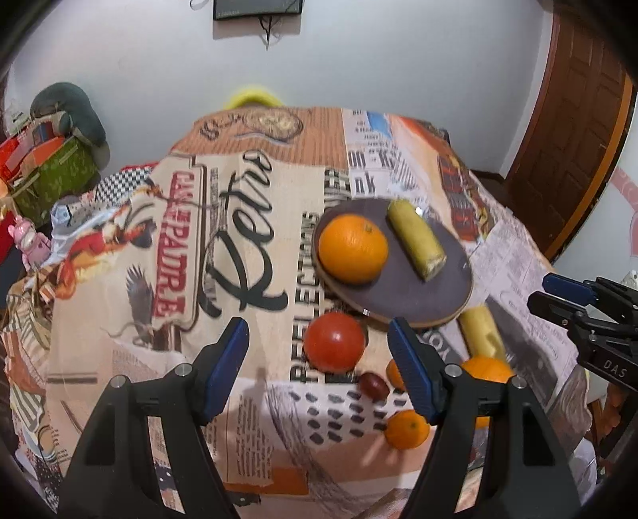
Q: Which object has the smaller footprint in reality, the red tomato near 333,339 or the orange near 353,247? Return JSON.
A: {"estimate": "red tomato"}
Q: What should the robot do to move the dark round plate near 397,294 to where the orange near 353,247 is? Give the distances along the camera's left/right, up/down and forward/back. Answer in mm. Use signs: + is right and up and forward. Return JSON.
A: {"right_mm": -51, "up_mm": 47, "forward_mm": -29}
Q: Assuming the orange near 353,247 stays put, should the red tomato near 333,339 be carried down or up in the picture to reach it? Return JSON.
A: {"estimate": "up"}
